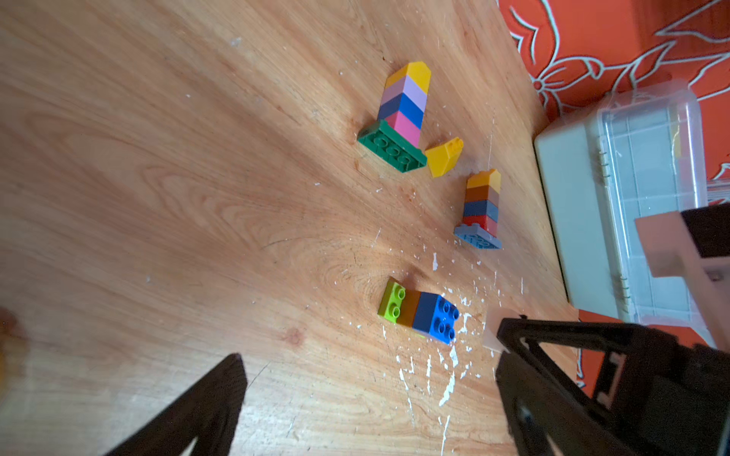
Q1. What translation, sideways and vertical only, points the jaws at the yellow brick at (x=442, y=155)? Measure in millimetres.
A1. right: 82 millimeters; up: 20 millimeters

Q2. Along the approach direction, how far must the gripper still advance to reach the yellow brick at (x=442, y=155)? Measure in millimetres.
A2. 221 millimeters

